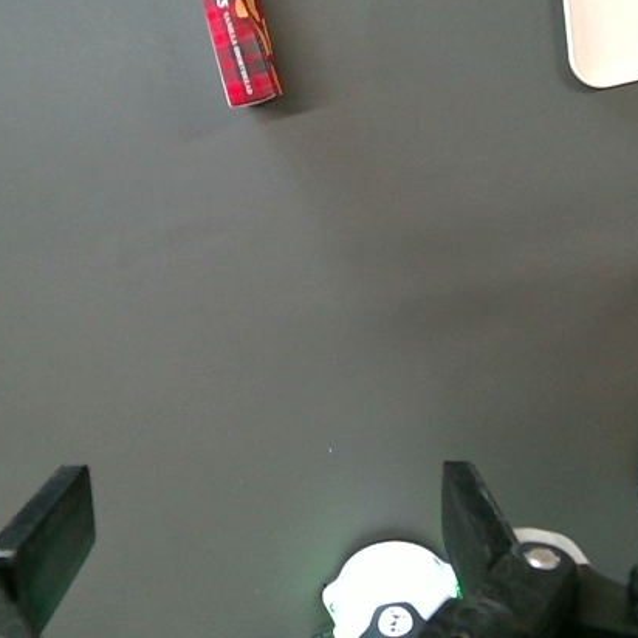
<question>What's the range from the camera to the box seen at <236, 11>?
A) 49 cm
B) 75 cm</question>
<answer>A</answer>
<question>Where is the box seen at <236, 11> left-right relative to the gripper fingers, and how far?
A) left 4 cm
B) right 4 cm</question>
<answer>A</answer>
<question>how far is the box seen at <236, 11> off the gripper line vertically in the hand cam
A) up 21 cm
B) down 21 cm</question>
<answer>A</answer>
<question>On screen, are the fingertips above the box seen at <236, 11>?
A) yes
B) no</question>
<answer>B</answer>
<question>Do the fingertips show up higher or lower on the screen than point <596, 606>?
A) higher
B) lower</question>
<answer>A</answer>
